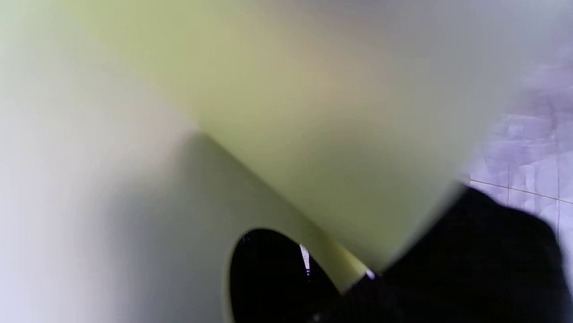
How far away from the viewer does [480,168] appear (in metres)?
0.603

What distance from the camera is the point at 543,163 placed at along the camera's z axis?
578 millimetres

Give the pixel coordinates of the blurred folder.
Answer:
(291, 111)

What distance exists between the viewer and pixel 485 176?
1.944ft

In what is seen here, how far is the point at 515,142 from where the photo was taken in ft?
2.002
